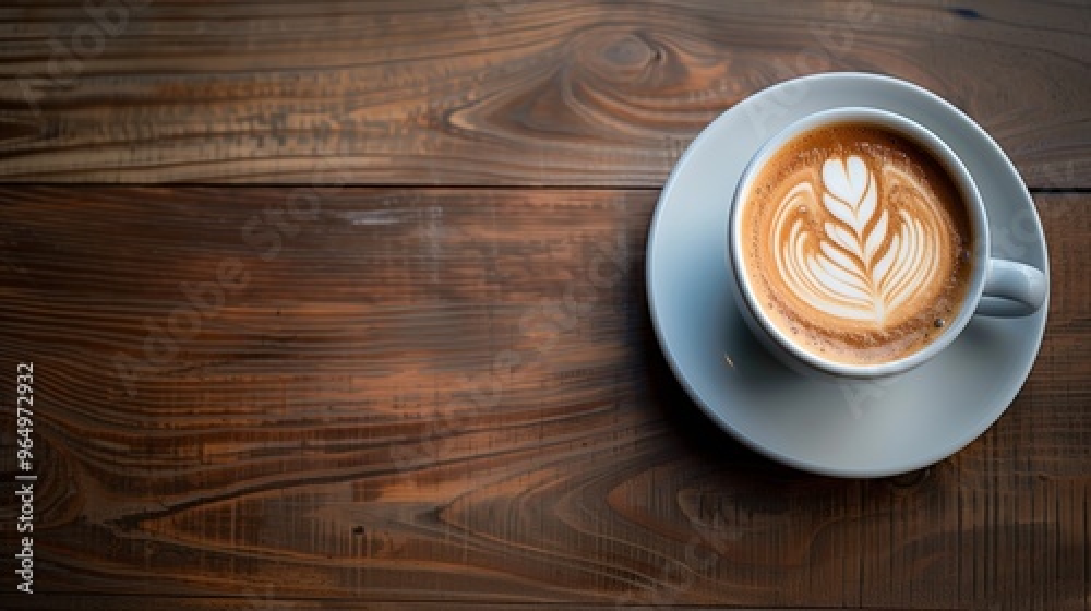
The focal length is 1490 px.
I need the width of the white ceramic cup at (x=980, y=286).
Approx. 3.8 inches
I need the width of the white saucer at (x=819, y=404).
Approx. 6.2 inches
I need the width of the coffee cup at (x=865, y=247).
Approx. 4.0 inches
